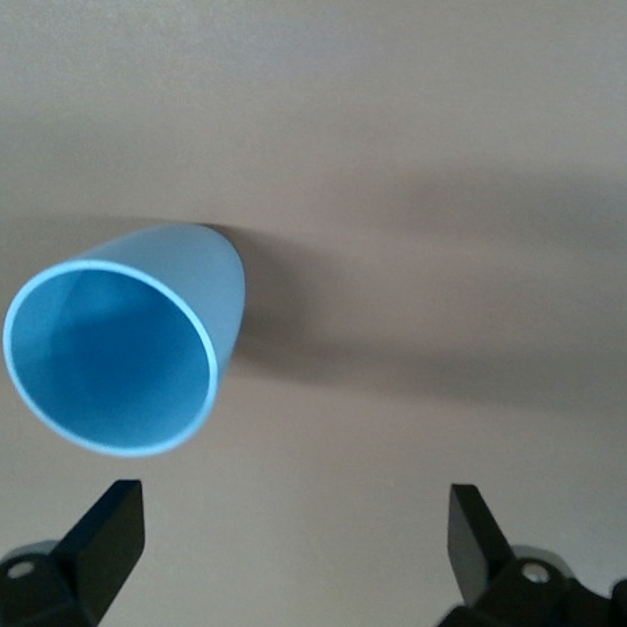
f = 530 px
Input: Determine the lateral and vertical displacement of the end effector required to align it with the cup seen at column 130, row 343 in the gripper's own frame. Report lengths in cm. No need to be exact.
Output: Left by 9 centimeters; up by 3 centimeters.
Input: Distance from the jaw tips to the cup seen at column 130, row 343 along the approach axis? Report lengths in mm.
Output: 96 millimeters.
